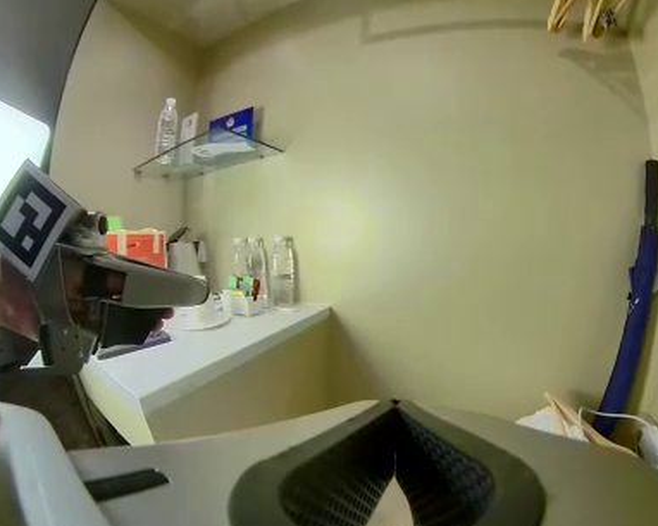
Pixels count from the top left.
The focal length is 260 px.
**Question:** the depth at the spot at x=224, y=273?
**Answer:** That's 1038 mm.

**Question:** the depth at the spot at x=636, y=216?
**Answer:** That's 354 mm.

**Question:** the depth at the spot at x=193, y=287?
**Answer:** That's 248 mm.

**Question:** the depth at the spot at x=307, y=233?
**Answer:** That's 824 mm.

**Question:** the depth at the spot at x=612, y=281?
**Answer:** That's 400 mm.

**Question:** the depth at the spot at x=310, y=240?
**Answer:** That's 820 mm.

